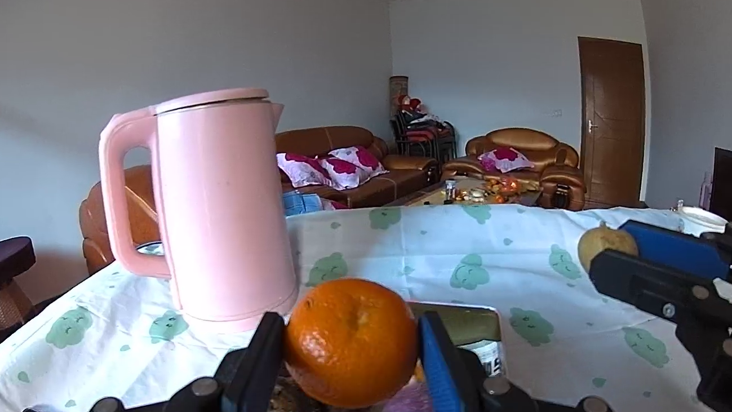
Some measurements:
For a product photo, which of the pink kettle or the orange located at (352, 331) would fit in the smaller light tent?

the orange

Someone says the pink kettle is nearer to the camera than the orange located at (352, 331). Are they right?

no

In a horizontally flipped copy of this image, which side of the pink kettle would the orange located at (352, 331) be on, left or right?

left

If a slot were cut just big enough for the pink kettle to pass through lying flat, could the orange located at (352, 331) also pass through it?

yes

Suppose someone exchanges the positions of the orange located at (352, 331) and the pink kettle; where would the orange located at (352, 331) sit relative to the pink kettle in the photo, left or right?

left

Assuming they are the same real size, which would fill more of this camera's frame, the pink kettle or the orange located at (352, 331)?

the orange

